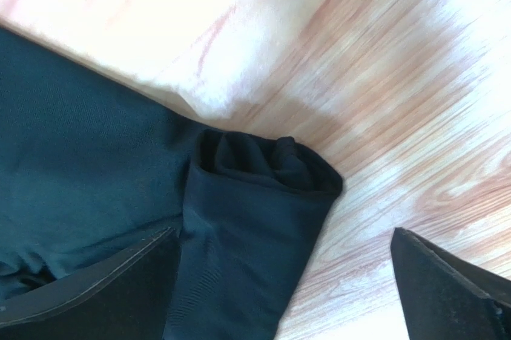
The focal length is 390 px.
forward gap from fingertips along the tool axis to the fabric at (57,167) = 0.06 meters
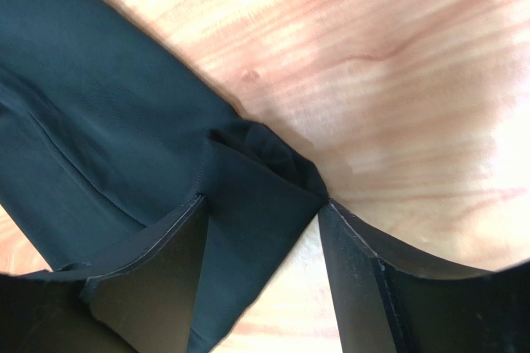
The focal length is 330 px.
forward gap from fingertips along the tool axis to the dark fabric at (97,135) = 0.06 meters
